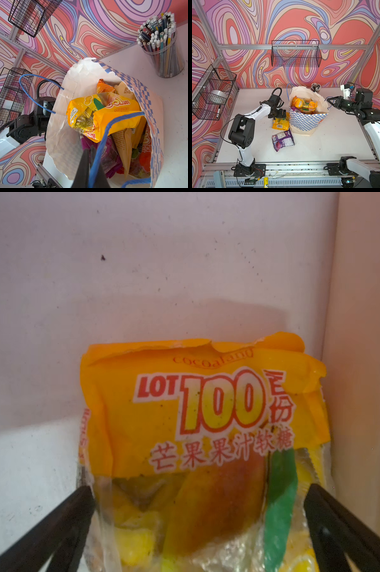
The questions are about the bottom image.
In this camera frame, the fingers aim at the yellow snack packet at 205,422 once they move up.
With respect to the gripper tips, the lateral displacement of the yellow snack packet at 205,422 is 0.6 centimeters right.
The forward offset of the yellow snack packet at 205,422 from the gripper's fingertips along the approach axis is 1.4 centimeters.
